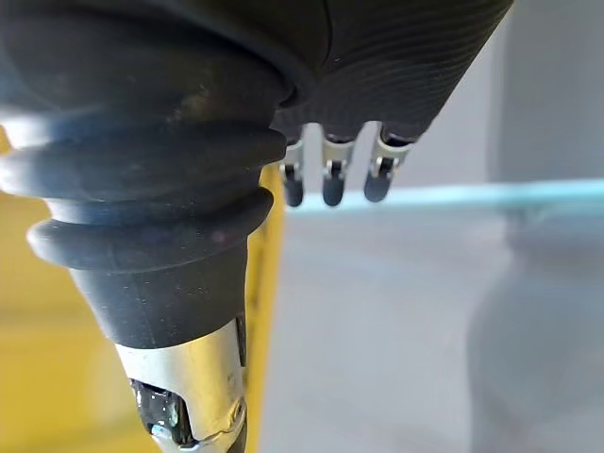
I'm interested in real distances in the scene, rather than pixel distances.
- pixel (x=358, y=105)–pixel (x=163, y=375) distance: 0.093 m
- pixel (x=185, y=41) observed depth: 0.043 m
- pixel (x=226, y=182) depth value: 0.061 m
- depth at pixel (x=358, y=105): 0.081 m
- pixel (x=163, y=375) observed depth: 0.078 m
